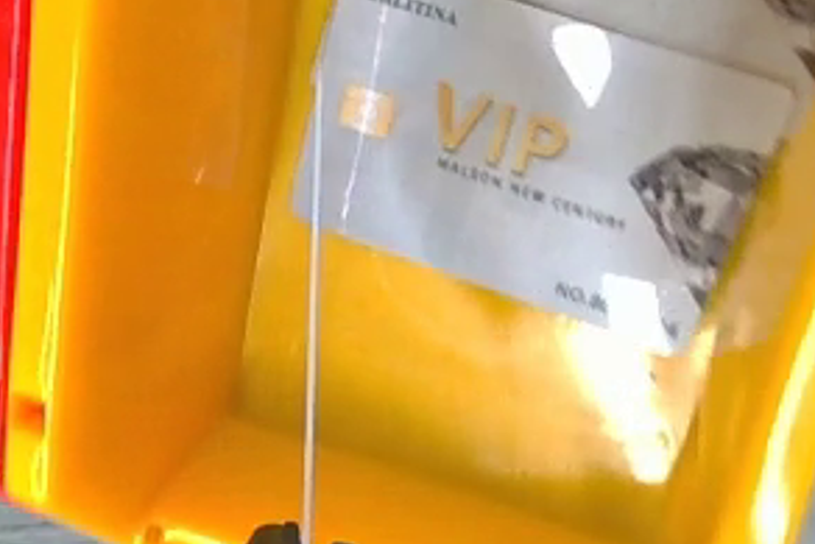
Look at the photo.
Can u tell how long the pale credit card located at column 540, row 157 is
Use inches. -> Best guess, 3.4 in.
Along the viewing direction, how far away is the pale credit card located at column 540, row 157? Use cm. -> Roughly 20.9 cm from the viewpoint.
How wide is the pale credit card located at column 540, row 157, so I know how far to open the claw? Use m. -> Roughly 0.052 m.
